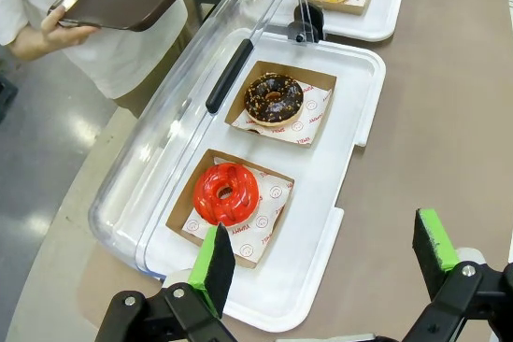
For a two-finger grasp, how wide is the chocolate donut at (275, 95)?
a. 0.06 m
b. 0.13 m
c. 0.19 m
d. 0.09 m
d
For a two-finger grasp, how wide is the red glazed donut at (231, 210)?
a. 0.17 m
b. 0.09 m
b
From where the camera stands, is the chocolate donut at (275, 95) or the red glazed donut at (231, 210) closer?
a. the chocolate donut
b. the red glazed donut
b
